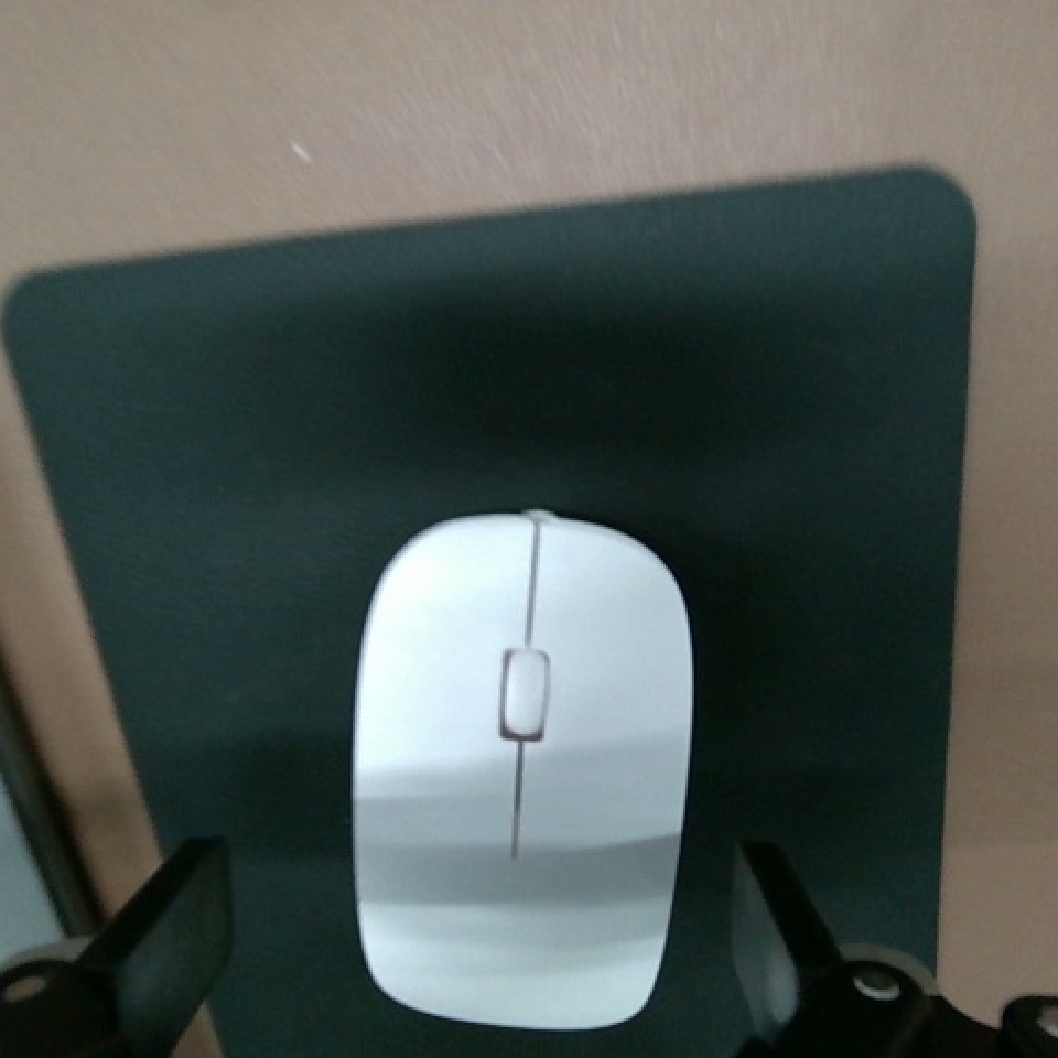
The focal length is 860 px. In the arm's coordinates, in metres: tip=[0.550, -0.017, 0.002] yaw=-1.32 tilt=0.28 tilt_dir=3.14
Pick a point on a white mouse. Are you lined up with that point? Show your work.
White mouse: at (525, 772)
Going straight down, the gripper lands at: (484, 861)
Offset right in the image ≈ 0.009 m
Offset up in the image ≈ 0.023 m
Image right, in the arm's axes = (cos(yaw), sin(yaw)) = (cos(-1.32), sin(-1.32)) = (0.248, -0.969)
Image up, in the arm's axes = (-sin(yaw), cos(yaw)) = (0.969, 0.248)
Move = offset right * image right + offset up * image up = 0.009 * (0.248, -0.969) + 0.023 * (0.969, 0.248) = (0.025, -0.003) m
Target = tip + move = (0.550, -0.017) + (0.025, -0.003) = (0.575, -0.020) m
Length of the move = sqrt(0.025^2 + (-0.003)^2) = 0.025 m
Lined up (within 0.02 m)? 0.025 >= 0.02, so no
